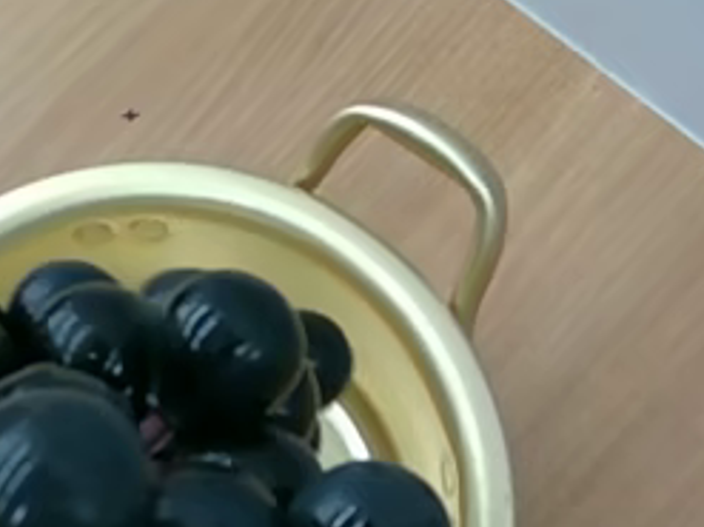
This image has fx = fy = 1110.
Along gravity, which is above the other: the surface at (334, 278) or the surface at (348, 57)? It's the surface at (334, 278).
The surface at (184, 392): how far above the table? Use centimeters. It's 18.8 centimeters up.
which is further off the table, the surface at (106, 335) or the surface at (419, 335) The surface at (106, 335) is higher.
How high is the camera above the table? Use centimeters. It's 31.9 centimeters up.
